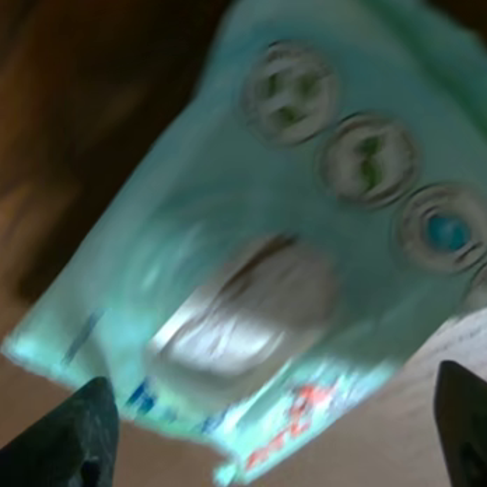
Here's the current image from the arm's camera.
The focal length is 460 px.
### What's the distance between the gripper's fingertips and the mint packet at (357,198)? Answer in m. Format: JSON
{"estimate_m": 0.051}

